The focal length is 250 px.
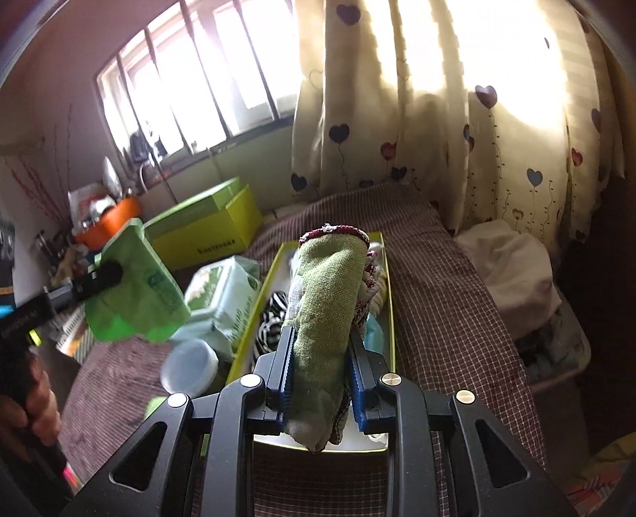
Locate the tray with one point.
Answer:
(392,302)

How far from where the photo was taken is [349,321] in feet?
0.339

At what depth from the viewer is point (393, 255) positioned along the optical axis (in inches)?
13.39

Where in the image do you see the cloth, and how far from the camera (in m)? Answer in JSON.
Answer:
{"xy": [134, 294], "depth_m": 0.149}

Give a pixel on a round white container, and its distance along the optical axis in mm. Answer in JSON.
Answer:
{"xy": [190, 365], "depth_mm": 211}

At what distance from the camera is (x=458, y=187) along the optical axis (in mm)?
486

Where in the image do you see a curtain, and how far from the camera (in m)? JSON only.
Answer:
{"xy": [437, 119], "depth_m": 0.428}

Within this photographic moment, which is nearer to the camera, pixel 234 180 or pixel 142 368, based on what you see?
pixel 142 368

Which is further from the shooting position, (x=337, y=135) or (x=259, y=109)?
(x=259, y=109)

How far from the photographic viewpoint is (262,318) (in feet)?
0.922

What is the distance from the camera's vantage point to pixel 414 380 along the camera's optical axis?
19.3 cm

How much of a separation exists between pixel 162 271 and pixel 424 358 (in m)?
0.238

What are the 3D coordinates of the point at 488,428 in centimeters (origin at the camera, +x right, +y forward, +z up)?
(5.2, 4.9, -4.8)

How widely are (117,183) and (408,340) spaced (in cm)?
94.3

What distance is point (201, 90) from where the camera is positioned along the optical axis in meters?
0.470

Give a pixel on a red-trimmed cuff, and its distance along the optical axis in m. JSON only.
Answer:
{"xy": [329, 294], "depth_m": 0.105}

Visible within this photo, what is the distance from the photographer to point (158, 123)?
537mm

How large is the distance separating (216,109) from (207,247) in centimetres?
37.9

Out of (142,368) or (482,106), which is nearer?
(142,368)

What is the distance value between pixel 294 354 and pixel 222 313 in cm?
19.0

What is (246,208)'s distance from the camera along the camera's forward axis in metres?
0.497

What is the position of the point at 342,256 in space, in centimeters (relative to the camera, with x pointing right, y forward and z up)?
(1.2, 11.6, 0.7)
